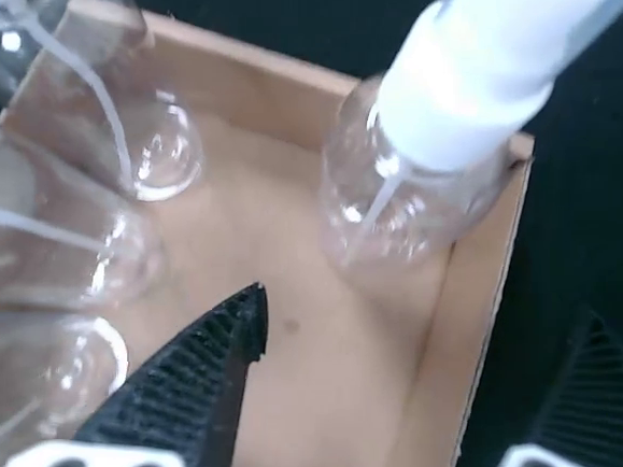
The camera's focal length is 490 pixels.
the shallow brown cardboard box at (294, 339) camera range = 0.186 m
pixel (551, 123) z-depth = 0.202 m
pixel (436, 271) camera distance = 0.189 m
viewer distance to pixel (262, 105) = 0.176 m
